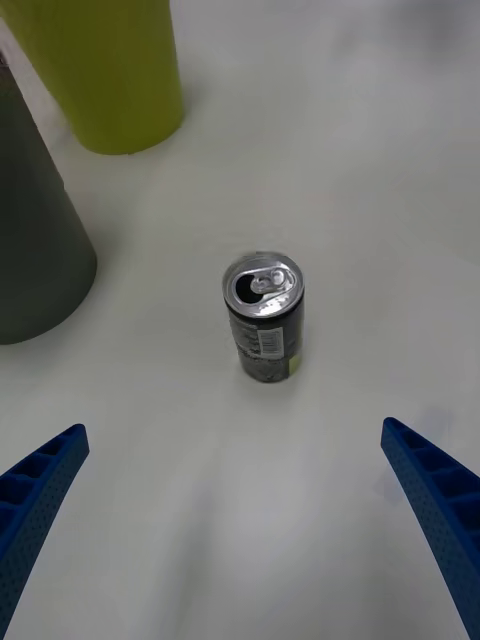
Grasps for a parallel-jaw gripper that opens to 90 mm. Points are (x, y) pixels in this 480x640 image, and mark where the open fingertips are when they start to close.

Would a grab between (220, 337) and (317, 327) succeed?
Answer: Yes

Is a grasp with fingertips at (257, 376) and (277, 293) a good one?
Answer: No

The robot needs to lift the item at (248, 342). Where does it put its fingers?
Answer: [[213, 315], [318, 303]]

